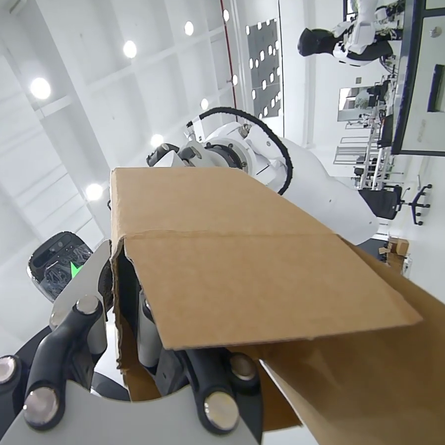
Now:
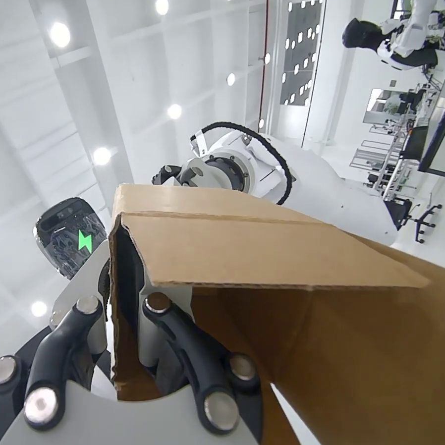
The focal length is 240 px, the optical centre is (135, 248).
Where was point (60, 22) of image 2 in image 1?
[39, 76]
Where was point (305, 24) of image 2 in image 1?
[265, 42]
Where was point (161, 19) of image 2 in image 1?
[131, 61]
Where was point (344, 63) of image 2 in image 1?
[308, 70]
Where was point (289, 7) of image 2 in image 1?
[246, 30]
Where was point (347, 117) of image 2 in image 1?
[321, 119]
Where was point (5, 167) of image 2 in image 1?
[2, 215]
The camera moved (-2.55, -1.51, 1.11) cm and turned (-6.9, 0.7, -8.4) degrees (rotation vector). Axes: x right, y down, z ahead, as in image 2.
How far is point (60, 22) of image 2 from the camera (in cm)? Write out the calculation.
Same point in image 1: (39, 76)
Lens distortion: too large to triangulate
Estimated depth ≈ 287.1 cm
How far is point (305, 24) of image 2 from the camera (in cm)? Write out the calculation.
Same point in image 1: (265, 42)
Lens distortion: too large to triangulate
Estimated depth ≈ 502.5 cm
